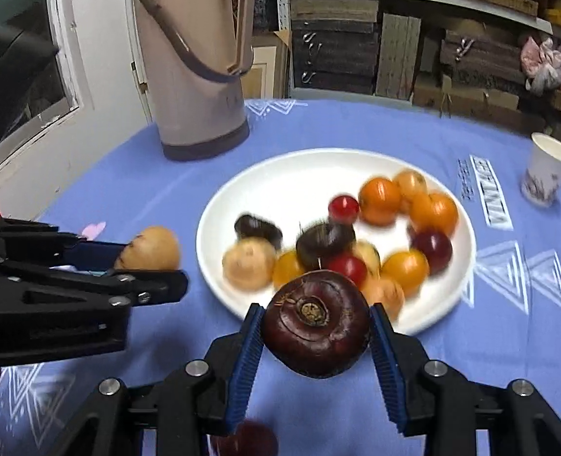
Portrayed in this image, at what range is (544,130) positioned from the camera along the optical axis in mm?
875

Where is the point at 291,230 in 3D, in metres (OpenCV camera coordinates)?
(0.011, 0.002, 0.307)

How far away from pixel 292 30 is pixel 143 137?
1.000 m

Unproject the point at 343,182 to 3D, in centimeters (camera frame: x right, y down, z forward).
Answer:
(7.5, -5.5, 35.5)

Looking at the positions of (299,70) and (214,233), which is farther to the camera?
(299,70)

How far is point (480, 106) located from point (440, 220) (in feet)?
3.717

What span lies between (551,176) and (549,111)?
1029mm

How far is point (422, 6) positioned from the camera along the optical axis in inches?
35.05

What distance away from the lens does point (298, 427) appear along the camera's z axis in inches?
6.65

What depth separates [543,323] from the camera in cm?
18.4

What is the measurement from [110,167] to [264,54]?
100.4cm

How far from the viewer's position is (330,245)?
0.642 ft

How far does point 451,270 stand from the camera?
0.226 meters

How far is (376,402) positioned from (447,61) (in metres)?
1.284

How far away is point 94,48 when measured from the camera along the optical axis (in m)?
0.998

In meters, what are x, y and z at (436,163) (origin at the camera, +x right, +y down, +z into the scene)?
(0.224, -0.096, 0.387)

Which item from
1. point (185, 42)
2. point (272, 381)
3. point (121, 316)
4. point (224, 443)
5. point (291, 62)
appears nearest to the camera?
point (121, 316)

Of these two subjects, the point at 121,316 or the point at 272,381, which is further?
the point at 272,381

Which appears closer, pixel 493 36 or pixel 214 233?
pixel 214 233

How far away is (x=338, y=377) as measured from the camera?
0.635ft

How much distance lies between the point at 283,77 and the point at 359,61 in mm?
357

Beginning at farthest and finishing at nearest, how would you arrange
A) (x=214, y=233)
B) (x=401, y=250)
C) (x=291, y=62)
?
1. (x=291, y=62)
2. (x=214, y=233)
3. (x=401, y=250)

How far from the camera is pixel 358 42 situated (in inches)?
43.10
